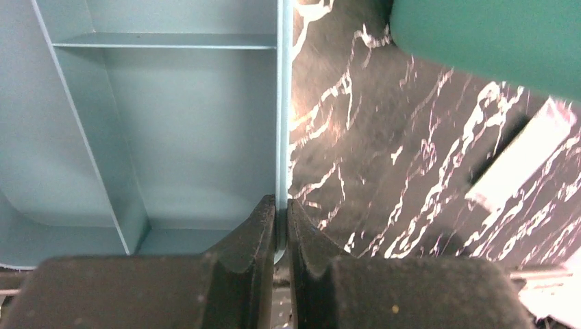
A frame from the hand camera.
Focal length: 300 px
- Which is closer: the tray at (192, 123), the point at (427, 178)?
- The tray at (192, 123), by the look of it.
